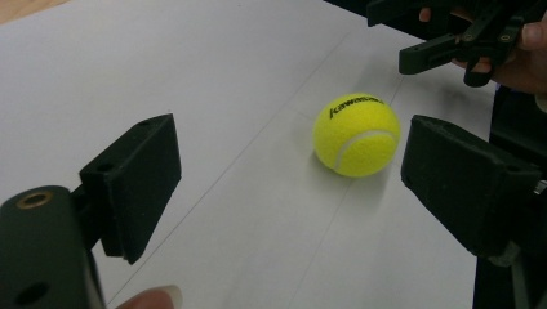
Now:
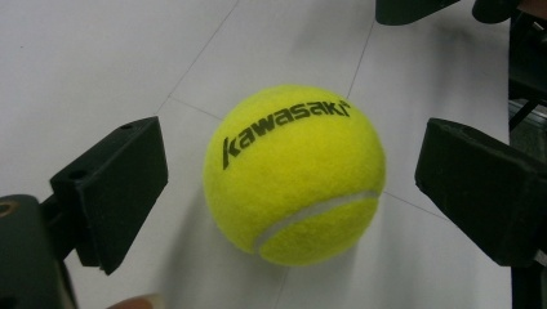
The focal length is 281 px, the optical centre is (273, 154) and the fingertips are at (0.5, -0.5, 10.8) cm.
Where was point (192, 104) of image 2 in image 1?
[296, 110]
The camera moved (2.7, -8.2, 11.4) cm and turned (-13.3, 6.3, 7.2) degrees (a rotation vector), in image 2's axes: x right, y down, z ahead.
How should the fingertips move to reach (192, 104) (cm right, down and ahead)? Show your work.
Same point in image 1: (296, 110)
Lens distortion: small
With the camera's turn undone = (296, 110) rotated by (13.3, -6.3, -7.2) degrees = (255, 39)
Shift in y = 39 - 104 = -65 px
Pixels from centre = 39 - 154 = -115 px
Depth = (focal length * move down - pixels from centre * move ahead) / shift = (281 * (-8.2) - (-115) * 11.4) / (-65) = (-2304.2 - (-1311)) / (-65) = -993.2 / (-65) = 15.3 cm
Right of the camera = (x - centre x) * depth / focal length = (192 - 273) * 15.3 / 281 = -4.4 cm
Down from the camera = (y - centre y) * depth / focal length = (104 - 154) * 15.3 / 281 = -2.7 cm
From the fingertips = (right, down, depth) - fingertips = (-4.4, -2.7, 15.3) - (0.5, -0.5, 10.8) = (-4.9, -2.2, 4.5) cm
Between the fingers? no
